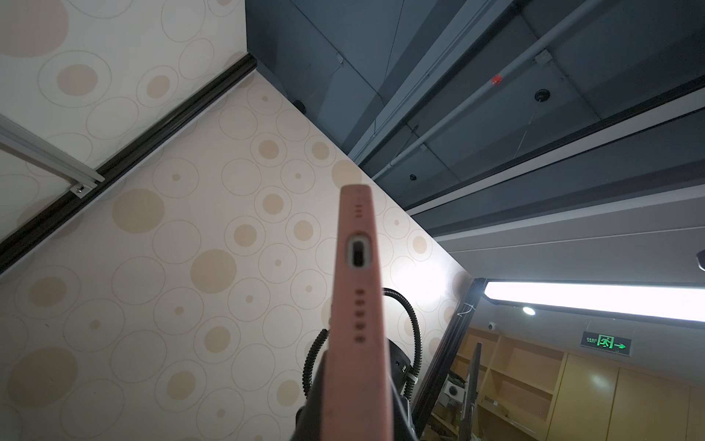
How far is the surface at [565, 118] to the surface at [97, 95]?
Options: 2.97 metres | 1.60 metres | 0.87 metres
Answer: 2.97 metres
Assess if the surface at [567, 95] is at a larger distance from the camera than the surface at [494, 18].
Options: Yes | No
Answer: Yes
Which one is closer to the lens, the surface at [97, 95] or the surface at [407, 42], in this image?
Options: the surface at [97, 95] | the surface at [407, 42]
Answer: the surface at [97, 95]
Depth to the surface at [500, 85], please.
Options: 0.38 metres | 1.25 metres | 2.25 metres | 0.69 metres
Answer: 2.25 metres
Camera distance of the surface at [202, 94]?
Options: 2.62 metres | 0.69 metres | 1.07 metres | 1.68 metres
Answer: 0.69 metres
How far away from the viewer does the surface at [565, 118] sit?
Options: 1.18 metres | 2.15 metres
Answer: 2.15 metres
